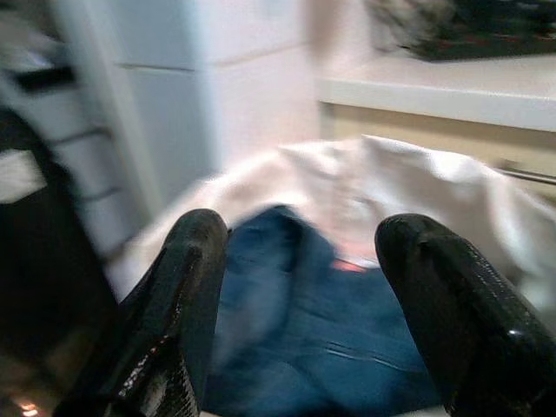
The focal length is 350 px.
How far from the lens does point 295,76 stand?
1.449 ft

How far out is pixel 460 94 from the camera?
16.09 inches

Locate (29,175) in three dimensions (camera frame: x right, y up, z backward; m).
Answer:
(-0.289, 0.033, -0.406)

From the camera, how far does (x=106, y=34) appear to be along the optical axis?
0.36m

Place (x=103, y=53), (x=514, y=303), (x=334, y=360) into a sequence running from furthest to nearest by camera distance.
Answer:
1. (x=103, y=53)
2. (x=334, y=360)
3. (x=514, y=303)

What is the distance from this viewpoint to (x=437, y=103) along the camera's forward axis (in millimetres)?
427

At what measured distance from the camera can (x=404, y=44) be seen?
64.0 centimetres

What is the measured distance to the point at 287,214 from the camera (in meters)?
0.37

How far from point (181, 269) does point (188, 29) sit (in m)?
0.29

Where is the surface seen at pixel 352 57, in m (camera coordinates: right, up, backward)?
(0.117, 0.230, -0.551)

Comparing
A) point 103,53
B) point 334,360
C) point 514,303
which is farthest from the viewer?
point 103,53

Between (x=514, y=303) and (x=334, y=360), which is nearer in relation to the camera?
(x=514, y=303)

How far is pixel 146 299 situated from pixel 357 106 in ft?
1.57

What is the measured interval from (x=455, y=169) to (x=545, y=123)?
111 mm

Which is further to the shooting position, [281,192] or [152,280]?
[281,192]

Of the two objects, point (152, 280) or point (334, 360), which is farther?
point (334, 360)

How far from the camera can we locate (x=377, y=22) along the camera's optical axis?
1.929 ft

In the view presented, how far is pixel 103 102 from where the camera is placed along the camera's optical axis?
1.332 ft

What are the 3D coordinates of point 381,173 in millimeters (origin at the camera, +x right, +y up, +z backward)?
(124, 37, -419)

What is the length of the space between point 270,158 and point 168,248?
336 mm

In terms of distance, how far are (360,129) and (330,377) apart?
36.0cm

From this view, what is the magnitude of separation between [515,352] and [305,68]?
445 millimetres

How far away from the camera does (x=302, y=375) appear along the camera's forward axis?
0.823 ft
